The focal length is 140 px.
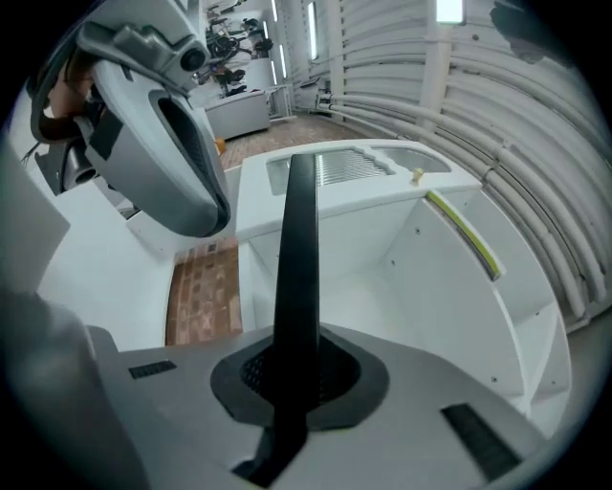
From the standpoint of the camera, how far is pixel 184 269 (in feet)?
1.80

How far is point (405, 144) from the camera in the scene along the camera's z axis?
1.229 ft

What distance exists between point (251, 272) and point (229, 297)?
39.0cm

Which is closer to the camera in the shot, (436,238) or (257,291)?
(257,291)

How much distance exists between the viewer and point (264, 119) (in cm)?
165.7

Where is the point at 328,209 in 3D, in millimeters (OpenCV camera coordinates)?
(29, -51, 188)

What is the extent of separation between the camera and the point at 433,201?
0.20 metres

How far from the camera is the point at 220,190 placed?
2.78 inches

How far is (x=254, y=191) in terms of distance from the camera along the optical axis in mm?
228

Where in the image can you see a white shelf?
(449, 298)

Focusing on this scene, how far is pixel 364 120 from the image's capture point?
131.7 cm

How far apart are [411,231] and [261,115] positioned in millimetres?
2447

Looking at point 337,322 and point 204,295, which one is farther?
point 204,295

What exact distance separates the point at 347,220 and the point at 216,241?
0.64m

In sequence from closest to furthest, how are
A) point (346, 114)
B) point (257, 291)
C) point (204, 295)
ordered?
point (257, 291) → point (204, 295) → point (346, 114)

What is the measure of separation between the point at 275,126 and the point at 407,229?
8.938 feet

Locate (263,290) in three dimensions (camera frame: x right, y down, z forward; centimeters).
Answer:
(-6.1, 6.1, 19.2)

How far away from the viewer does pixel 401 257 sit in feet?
1.02
